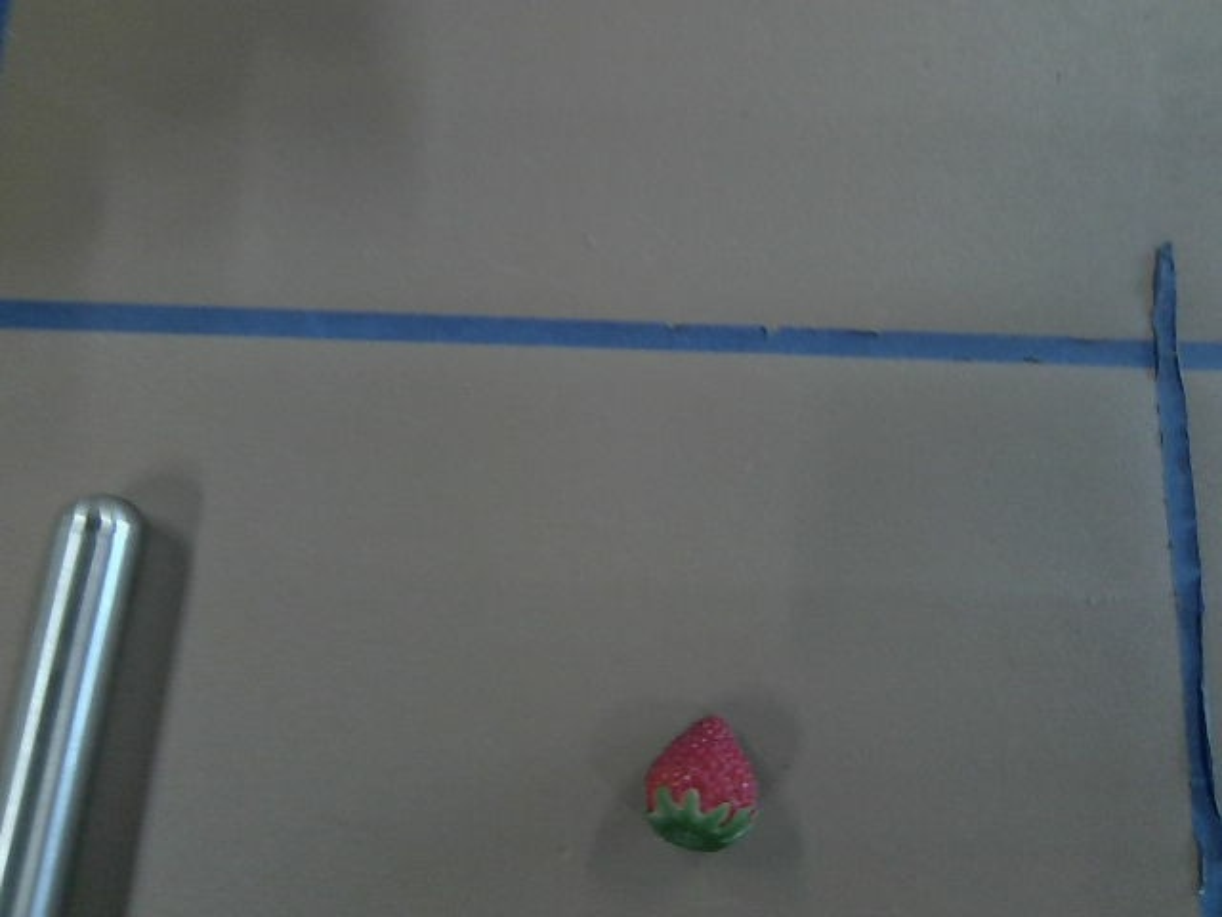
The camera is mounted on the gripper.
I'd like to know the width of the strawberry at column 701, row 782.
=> Approximately 1.2 in.
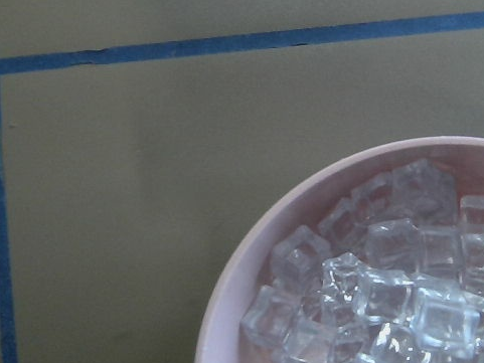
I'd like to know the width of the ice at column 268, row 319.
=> Approximately 0.8 in.
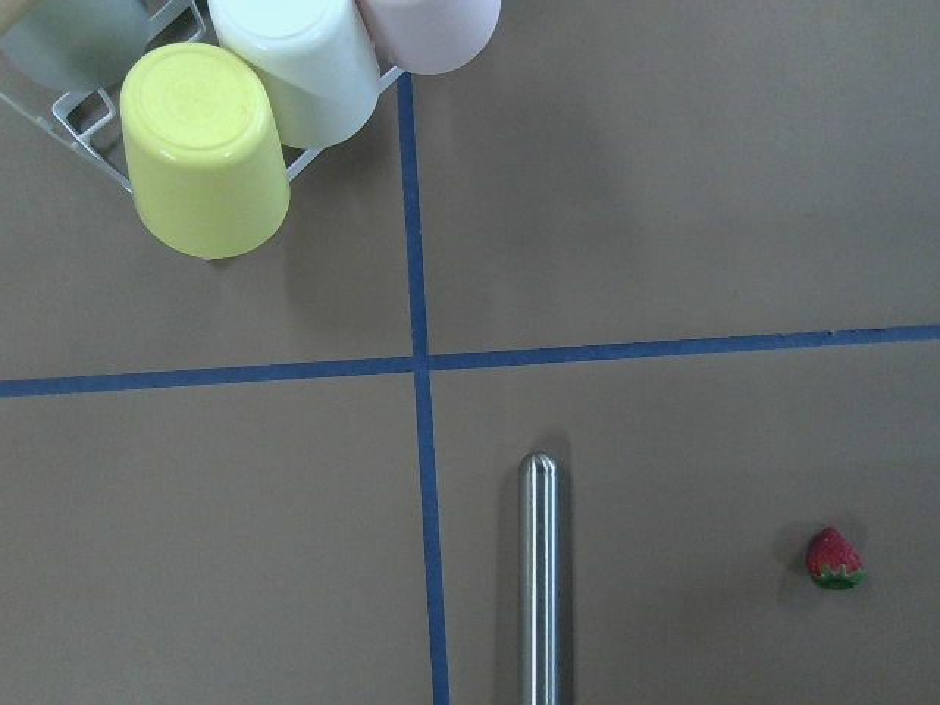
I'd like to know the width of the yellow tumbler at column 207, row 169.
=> Approximately 2.4 in.
